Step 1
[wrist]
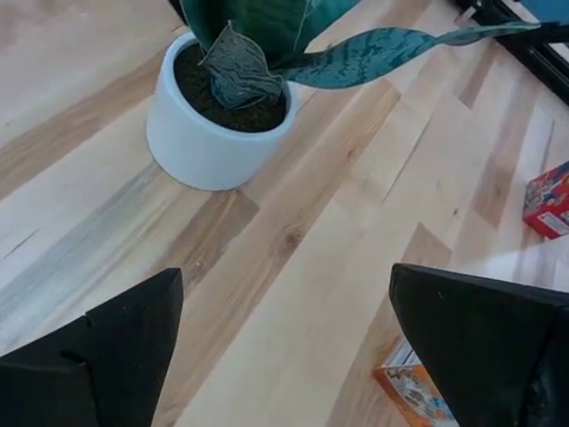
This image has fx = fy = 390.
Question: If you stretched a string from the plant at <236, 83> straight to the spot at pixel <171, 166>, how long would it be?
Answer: 0.095 m

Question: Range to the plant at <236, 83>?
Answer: 0.209 m

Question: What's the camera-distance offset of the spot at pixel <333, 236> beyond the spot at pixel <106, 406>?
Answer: 0.274 m

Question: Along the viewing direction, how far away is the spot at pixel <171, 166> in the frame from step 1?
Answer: 0.275 m

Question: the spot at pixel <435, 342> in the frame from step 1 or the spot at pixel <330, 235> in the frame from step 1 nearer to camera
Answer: the spot at pixel <435, 342> in the frame from step 1

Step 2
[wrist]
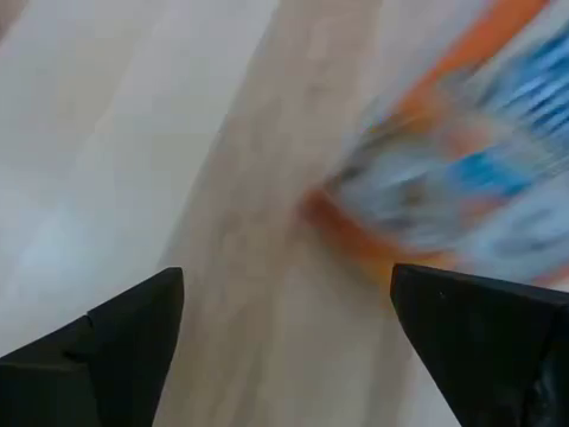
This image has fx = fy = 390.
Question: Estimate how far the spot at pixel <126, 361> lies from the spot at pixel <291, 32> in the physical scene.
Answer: 0.166 m

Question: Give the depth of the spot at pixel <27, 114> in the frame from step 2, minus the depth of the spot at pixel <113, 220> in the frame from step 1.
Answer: -0.120 m

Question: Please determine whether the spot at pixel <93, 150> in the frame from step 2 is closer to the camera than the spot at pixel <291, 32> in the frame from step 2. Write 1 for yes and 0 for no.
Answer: 1

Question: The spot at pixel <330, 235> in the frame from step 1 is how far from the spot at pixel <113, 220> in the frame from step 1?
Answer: 0.177 m

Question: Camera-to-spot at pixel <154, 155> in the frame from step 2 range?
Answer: 0.146 m

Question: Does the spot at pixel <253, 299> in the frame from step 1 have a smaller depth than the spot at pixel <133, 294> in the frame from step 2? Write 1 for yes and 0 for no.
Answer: 0

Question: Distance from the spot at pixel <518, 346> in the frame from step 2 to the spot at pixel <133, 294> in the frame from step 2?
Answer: 0.074 m

